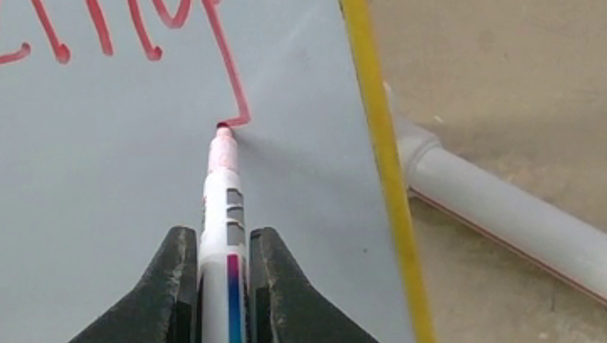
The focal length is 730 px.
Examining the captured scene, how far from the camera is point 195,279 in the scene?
0.122m

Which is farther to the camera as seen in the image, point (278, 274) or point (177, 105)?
point (177, 105)

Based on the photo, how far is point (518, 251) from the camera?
32.2 cm

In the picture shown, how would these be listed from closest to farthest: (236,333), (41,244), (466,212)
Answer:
1. (236,333)
2. (41,244)
3. (466,212)

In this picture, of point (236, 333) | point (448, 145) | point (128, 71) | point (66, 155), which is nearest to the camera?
point (236, 333)

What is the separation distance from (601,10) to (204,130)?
260 millimetres

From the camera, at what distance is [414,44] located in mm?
406

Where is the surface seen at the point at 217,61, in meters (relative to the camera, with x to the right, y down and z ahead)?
(-0.023, -0.030, 0.195)

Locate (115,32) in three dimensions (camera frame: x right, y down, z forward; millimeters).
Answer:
(-52, -38, 196)

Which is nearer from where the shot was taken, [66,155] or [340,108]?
[340,108]

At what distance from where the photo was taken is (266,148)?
0.209 metres

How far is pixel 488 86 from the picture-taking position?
38.0cm

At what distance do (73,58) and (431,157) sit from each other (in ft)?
0.599

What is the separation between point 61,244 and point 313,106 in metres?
0.112

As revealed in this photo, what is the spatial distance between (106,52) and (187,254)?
0.090 m

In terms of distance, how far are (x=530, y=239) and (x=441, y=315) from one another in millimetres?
51

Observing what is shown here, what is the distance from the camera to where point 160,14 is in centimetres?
19.0

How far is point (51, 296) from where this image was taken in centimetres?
26.9

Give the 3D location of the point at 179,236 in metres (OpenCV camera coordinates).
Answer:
(-0.025, 0.013, 0.145)

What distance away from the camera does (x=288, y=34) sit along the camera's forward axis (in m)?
0.185

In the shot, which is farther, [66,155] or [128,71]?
[66,155]

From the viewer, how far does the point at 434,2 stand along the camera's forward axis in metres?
0.417

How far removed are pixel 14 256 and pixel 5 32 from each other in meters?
0.094
